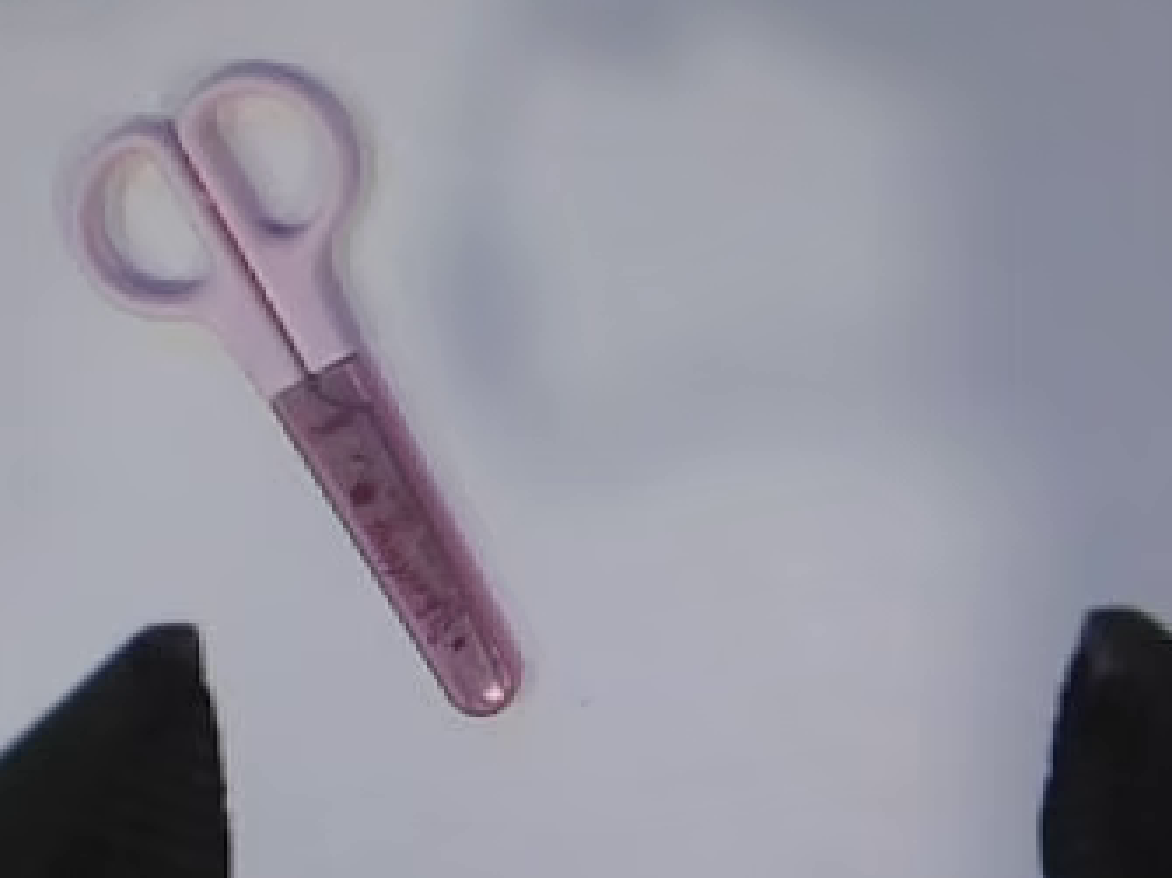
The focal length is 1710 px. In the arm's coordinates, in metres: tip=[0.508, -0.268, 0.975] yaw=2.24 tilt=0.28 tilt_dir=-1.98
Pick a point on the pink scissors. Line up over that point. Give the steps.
Pink scissors: pixel (306, 376)
Spot straight below the gripper: (752, 268)
Error right in the image ~ -0.079 m
Error up in the image ~ -0.019 m
Image right, in the arm's axes = (cos(yaw), sin(yaw)) = (cos(2.24), sin(2.24)) = (-0.620, 0.784)
Image up, in the arm's axes = (-sin(yaw), cos(yaw)) = (-0.784, -0.620)
Move = error right * image right + error up * image up = -0.079 * (-0.620, 0.784) + (-0.019) * (-0.784, -0.620) = (0.064, -0.050) m
New position = tip + move = (0.508, -0.268) + (0.064, -0.050) = (0.572, -0.318) m
Length of the move = sqrt(0.064**2 + (-0.050)**2) = 0.081 m
Lined up already (within 0.02 m)? 0.081 >= 0.02, so no
